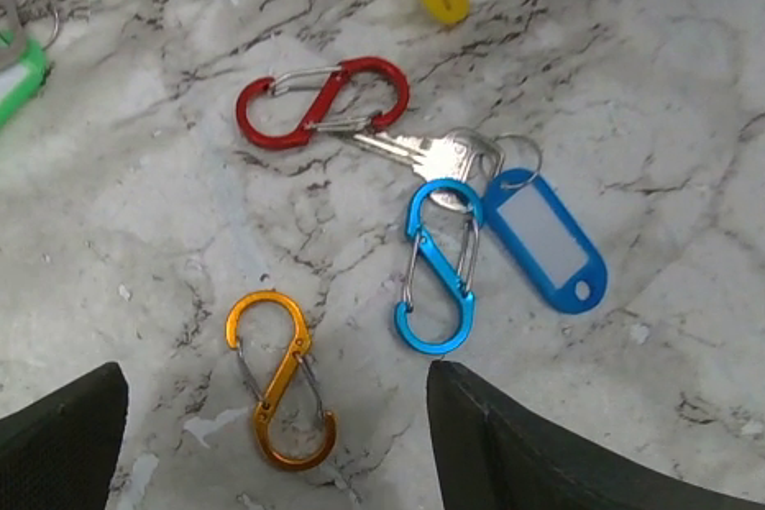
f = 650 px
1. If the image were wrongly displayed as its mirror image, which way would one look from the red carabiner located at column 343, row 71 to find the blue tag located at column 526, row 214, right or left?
left
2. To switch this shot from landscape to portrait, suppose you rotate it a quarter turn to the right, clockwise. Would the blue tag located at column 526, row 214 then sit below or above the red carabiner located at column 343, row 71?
below
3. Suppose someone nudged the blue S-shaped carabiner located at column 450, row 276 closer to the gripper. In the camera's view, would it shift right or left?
left
